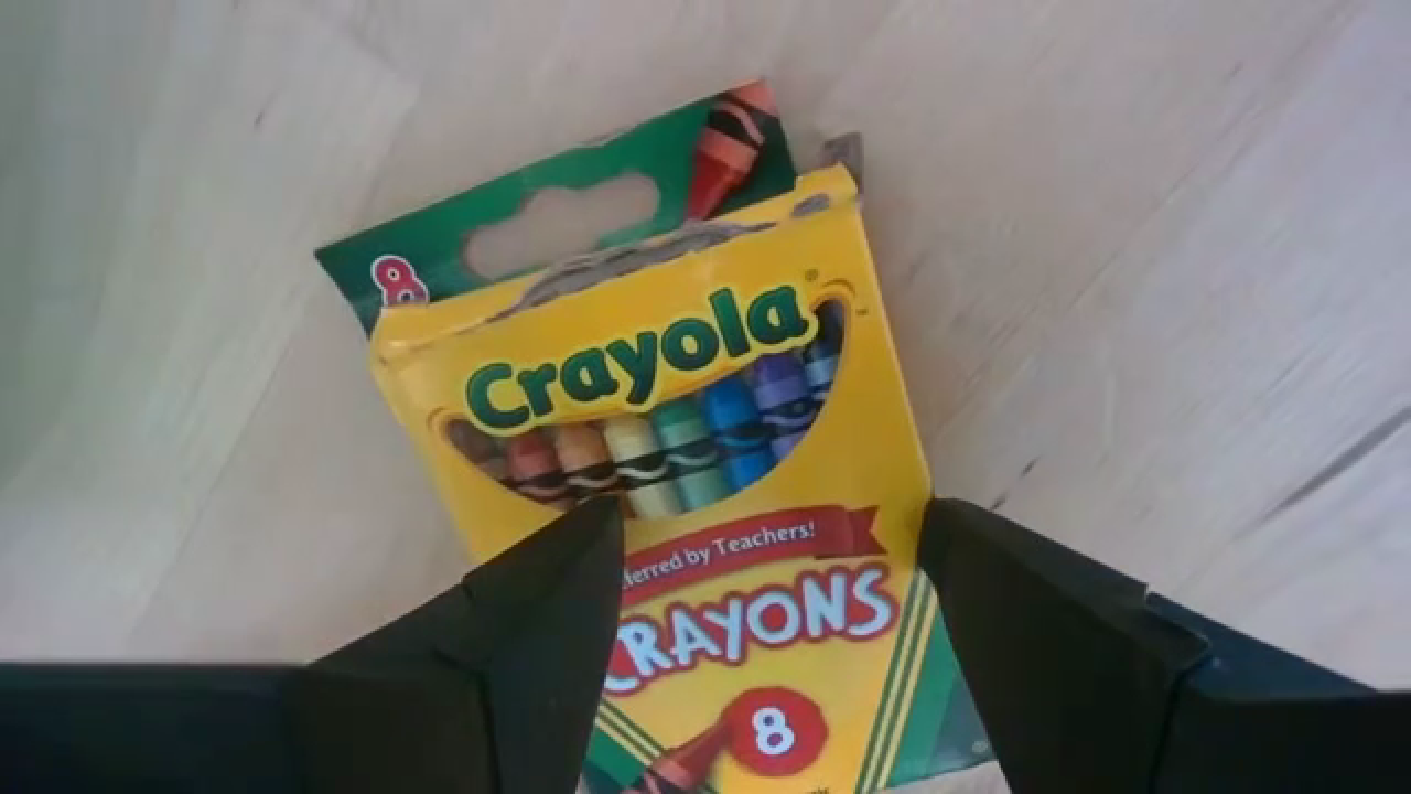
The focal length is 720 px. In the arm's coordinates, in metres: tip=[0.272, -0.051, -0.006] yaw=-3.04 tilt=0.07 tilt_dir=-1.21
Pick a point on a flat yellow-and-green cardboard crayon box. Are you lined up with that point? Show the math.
Flat yellow-and-green cardboard crayon box: at (686, 519)
Where the gripper would land: (777, 528)
Offset right in the picture ≈ -0.014 m
Offset up in the picture ≈ 0.004 m
Picture right, in the arm's axes = (cos(yaw), sin(yaw)) = (cos(-3.04), sin(-3.04)) = (-0.995, -0.101)
Picture up, in the arm's axes = (-sin(yaw), cos(yaw)) = (0.101, -0.995)
Move = offset right · picture right + offset up · picture up = -0.014 · (-0.995, -0.101) + 0.004 · (0.101, -0.995) = (0.014, -0.003) m
Goal = tip + move = (0.272, -0.051) + (0.014, -0.003) = (0.286, -0.054) m
Length of the move = √(0.014² + (-0.003)²) = 0.014 m
Lined up (within 0.02 m)? 0.014 < 0.02, so yes
